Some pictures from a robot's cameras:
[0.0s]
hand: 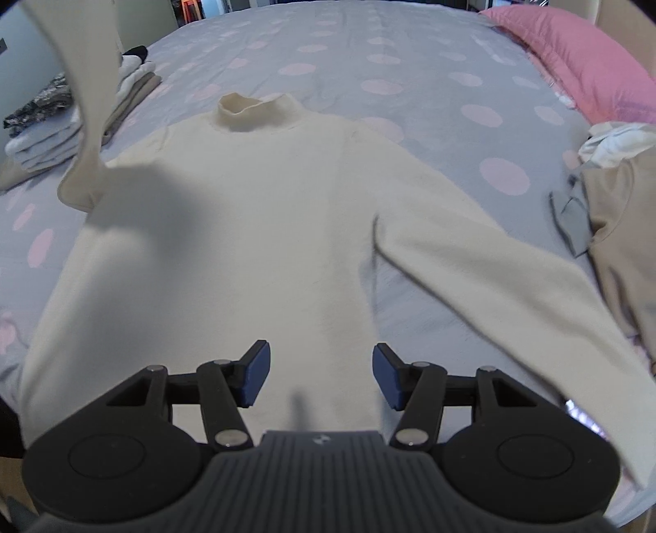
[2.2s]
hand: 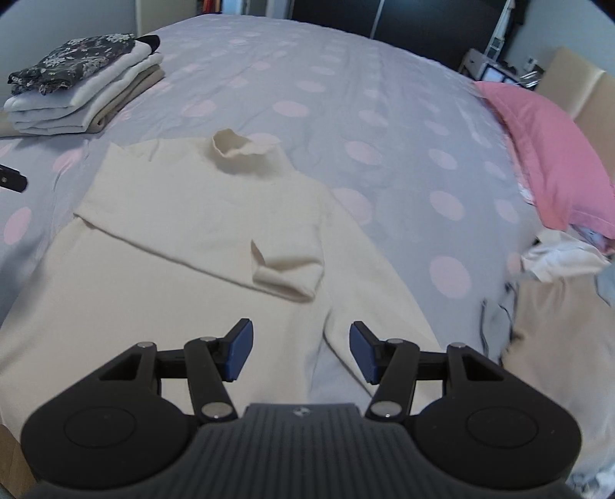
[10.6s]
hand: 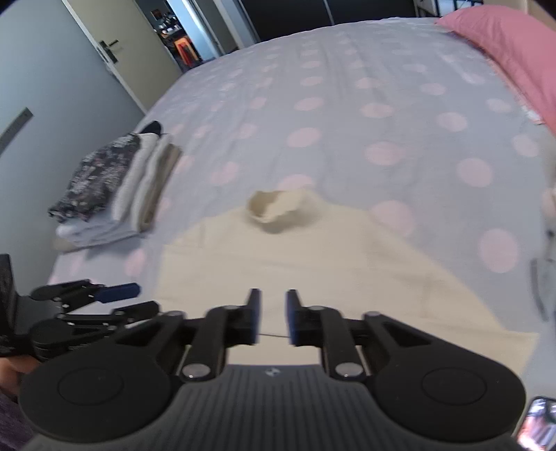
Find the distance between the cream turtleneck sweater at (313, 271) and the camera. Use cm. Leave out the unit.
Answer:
35.5
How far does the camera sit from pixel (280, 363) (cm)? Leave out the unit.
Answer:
30.3
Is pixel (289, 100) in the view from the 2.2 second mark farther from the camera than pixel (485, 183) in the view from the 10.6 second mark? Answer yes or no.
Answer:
yes
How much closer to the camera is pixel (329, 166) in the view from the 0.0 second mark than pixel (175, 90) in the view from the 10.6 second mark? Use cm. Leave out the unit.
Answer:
89.5
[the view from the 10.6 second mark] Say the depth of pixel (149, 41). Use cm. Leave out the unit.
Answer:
180.9
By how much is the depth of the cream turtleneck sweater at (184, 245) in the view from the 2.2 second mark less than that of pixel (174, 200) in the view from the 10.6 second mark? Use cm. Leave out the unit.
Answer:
26.3
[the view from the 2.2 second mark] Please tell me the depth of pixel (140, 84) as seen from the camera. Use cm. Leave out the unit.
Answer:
50.2
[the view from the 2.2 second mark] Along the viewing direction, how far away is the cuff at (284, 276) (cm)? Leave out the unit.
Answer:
29.9
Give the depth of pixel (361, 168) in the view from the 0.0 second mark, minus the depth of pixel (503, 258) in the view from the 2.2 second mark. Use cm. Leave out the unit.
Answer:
-10.8
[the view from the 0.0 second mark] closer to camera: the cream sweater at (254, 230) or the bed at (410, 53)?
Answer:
cream sweater
